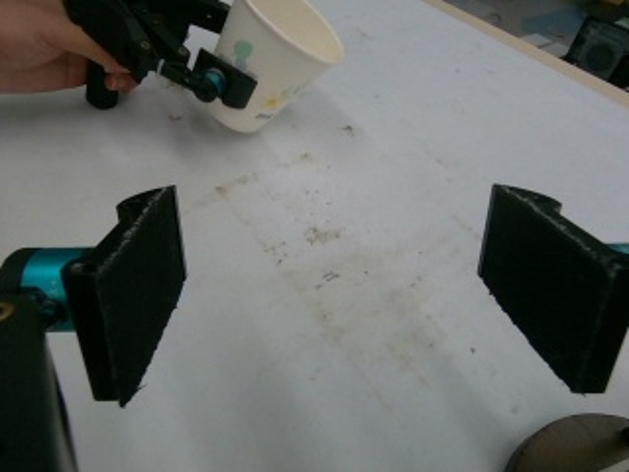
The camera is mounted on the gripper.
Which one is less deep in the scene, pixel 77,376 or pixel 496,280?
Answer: Pixel 496,280
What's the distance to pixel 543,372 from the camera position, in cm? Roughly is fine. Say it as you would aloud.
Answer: Twenty-two centimetres
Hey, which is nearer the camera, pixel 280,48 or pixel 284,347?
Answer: Pixel 284,347
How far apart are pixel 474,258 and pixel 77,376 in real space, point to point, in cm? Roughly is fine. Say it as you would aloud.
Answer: Twenty-two centimetres
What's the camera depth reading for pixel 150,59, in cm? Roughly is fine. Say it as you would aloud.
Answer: Twenty-four centimetres
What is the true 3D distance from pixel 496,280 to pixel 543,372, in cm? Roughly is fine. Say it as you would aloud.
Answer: Fourteen centimetres
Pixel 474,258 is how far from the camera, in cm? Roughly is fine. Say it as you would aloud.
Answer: Twenty-six centimetres
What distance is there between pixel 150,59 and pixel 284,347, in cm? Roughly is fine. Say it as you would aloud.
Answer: Eighteen centimetres
